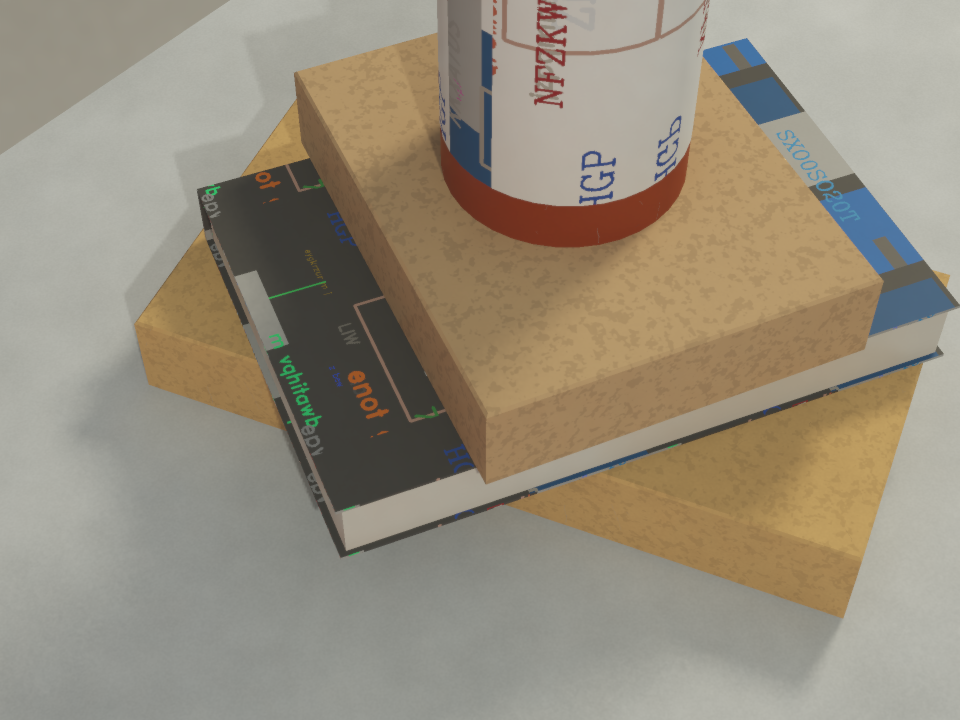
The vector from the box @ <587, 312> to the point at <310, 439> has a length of 7.7 centimetres.
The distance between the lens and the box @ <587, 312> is 41.0 centimetres.
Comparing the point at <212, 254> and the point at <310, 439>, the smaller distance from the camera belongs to the point at <310, 439>.
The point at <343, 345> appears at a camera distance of 44.0 centimetres.
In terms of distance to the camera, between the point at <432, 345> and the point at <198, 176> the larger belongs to the point at <198, 176>.
